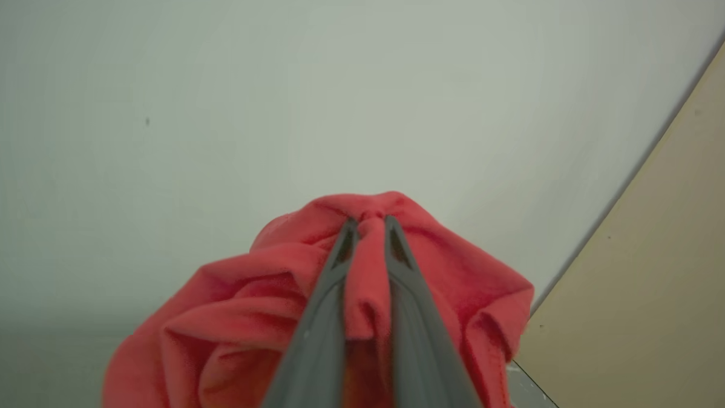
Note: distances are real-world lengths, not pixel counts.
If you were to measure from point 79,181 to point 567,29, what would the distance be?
2.785ft

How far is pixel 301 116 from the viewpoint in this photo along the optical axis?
0.47 m

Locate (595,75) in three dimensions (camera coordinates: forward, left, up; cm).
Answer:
(63.6, -51.7, 28.6)

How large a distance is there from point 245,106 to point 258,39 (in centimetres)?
9.2

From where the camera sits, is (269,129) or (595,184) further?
(595,184)

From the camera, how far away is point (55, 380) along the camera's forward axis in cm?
27.1

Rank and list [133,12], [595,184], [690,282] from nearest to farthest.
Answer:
[133,12]
[690,282]
[595,184]

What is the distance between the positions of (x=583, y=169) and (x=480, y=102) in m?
0.41

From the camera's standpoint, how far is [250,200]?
0.49 metres

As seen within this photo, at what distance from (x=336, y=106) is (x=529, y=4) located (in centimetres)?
39.2

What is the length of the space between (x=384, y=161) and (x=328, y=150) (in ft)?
0.36

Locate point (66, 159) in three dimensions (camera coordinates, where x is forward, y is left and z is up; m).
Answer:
(0.357, 0.371, 0.056)

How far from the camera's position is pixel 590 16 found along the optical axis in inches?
22.24

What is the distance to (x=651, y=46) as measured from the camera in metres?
0.66

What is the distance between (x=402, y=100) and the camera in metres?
0.52

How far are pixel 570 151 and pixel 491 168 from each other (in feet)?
0.82

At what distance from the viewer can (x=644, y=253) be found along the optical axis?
0.70 meters

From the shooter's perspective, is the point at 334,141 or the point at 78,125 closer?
the point at 78,125

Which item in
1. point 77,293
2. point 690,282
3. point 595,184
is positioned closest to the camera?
point 77,293

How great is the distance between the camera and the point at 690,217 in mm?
634

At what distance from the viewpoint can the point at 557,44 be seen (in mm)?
569

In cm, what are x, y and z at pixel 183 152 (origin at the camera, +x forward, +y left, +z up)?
(41.8, 25.4, 7.4)

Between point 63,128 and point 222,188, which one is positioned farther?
point 222,188
